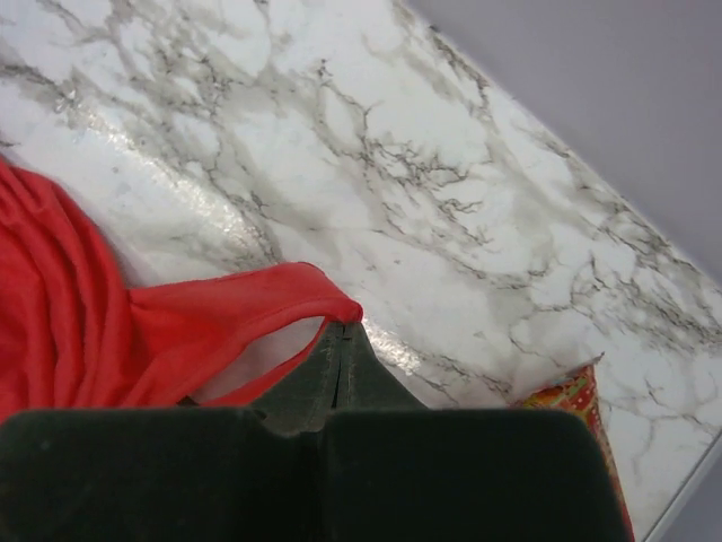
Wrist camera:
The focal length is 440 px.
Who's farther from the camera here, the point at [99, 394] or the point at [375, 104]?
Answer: point at [375, 104]
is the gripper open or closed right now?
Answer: closed, pinching the red fabric
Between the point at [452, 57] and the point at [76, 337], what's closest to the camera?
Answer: point at [76, 337]
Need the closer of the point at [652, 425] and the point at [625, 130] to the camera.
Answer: point at [625, 130]
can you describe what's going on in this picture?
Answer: a dark gripper is over a white marble-patterned surface with grey veins, holding a piece of red fabric at its tip. the rest of the fabric lies in folds on the left, and a colourful red and yellow patterned item pokes out at the lower right.
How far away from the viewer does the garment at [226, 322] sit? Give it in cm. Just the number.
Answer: 28.7
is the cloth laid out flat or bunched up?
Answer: it's bunched up in folds, with one part pulled up into a loop.
